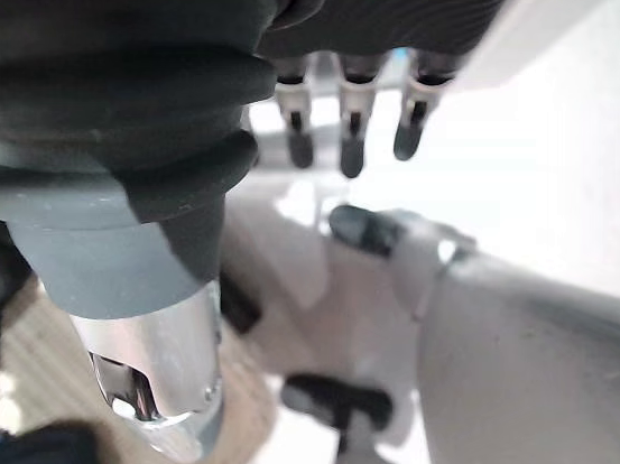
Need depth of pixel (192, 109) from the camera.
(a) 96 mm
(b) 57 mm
(b)
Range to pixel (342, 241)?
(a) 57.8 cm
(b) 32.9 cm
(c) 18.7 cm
(a)
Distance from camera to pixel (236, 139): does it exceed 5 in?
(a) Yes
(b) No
(b)
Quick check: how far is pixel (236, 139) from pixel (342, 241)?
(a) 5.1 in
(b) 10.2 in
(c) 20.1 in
(c)
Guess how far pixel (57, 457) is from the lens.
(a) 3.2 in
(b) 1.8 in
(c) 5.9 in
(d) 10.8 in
(d)
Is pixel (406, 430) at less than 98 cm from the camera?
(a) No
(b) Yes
(b)
